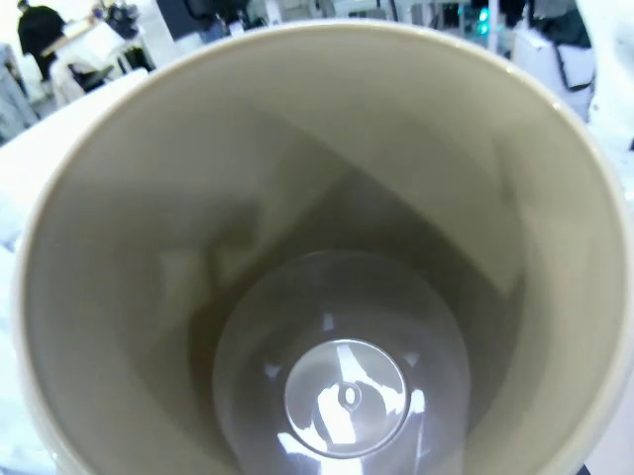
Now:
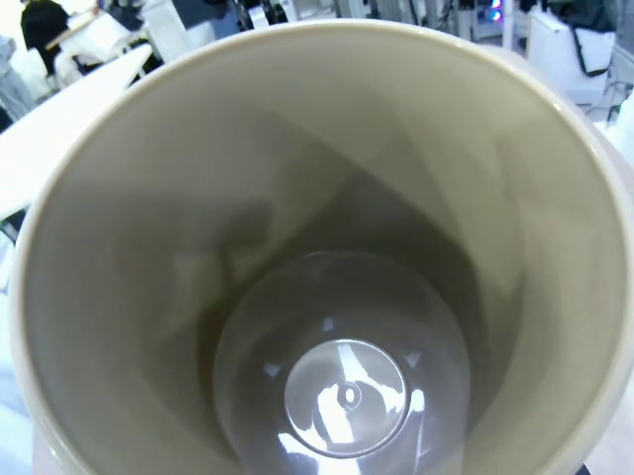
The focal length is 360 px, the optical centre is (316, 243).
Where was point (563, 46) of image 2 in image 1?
[545, 62]
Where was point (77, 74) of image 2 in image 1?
[72, 83]
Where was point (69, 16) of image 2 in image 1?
[66, 23]
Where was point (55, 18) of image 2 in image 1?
[52, 25]
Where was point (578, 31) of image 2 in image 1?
[560, 47]
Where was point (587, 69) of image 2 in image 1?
[570, 84]
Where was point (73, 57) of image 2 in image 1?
[69, 66]
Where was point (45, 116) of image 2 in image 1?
[47, 135]
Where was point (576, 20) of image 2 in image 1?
[559, 36]
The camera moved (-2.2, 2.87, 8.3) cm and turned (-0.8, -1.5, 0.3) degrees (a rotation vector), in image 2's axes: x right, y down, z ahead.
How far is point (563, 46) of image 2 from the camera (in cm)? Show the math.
In image 1: (545, 62)
Lens distortion: too large to triangulate
Depth ≈ 135.6 cm
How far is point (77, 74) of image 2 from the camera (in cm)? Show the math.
In image 1: (72, 83)
Lens distortion: too large to triangulate
Depth ≈ 254.0 cm
